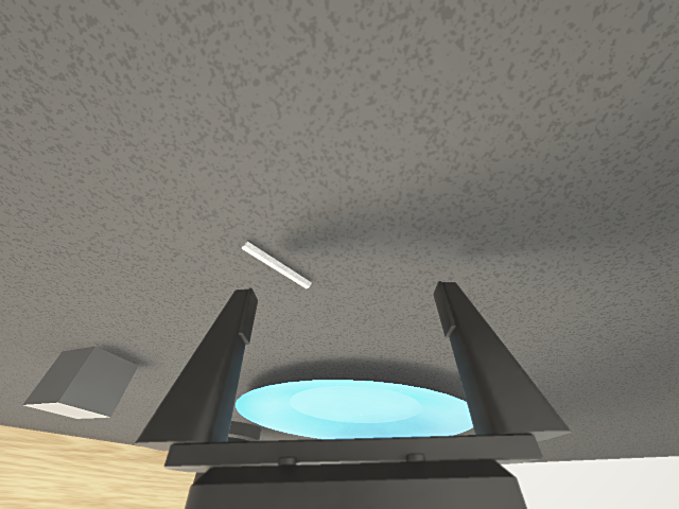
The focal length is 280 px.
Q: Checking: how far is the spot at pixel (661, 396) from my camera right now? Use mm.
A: Approximately 256 millimeters.
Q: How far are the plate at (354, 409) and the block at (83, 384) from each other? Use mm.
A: About 261 millimeters apart.
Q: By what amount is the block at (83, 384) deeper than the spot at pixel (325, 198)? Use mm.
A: It's 114 millimeters farther away.
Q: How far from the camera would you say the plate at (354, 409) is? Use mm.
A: It's 332 millimeters away.
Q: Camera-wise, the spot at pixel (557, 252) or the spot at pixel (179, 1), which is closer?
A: The spot at pixel (179, 1), by the look of it.
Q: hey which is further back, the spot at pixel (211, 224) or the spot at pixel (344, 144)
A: Farther: the spot at pixel (211, 224)
